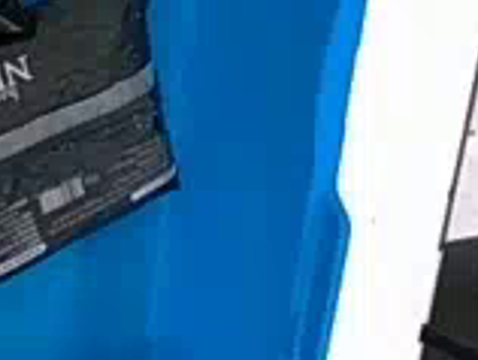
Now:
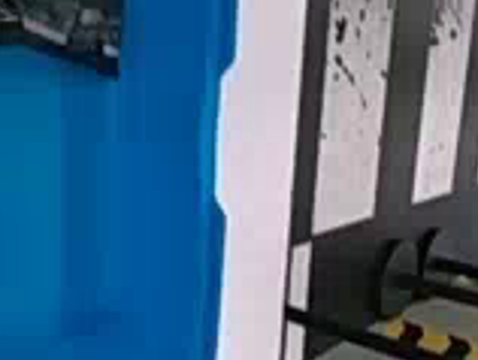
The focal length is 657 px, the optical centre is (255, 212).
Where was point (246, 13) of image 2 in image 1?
out of view
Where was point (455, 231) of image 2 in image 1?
out of view
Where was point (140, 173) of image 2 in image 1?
[218, 138]
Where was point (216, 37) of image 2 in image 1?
out of view
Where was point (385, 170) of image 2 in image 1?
out of view
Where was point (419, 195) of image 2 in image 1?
out of view
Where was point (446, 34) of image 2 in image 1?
out of view
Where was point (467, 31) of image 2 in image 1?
out of view
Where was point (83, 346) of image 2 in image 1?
out of view
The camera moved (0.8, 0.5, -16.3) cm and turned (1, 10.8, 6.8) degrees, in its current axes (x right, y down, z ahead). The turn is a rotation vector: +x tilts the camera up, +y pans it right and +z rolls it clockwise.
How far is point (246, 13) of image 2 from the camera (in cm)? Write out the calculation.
Match in image 1: out of view, so can't triangulate
Depth ≈ 48.3 cm
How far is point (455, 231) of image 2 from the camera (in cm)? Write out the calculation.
Match in image 1: out of view, so can't triangulate
Depth ≈ 309.2 cm
